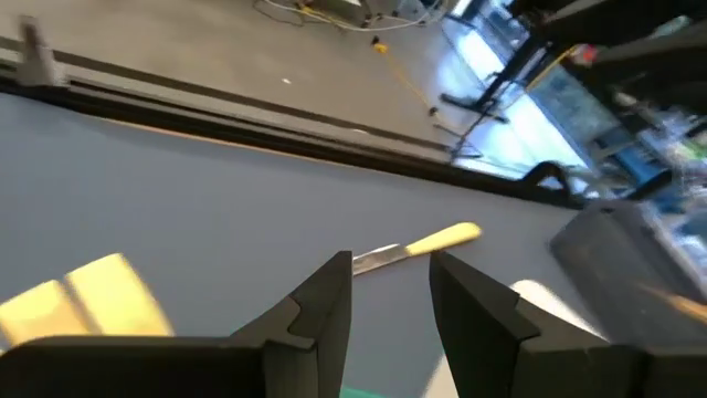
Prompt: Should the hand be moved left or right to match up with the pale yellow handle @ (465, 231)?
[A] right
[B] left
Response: [A]

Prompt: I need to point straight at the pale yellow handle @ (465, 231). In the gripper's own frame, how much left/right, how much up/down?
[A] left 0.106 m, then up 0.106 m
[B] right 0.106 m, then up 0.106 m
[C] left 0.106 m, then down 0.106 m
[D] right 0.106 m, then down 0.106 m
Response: [D]

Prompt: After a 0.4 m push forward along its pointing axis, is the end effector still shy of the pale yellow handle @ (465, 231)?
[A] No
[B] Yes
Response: [A]

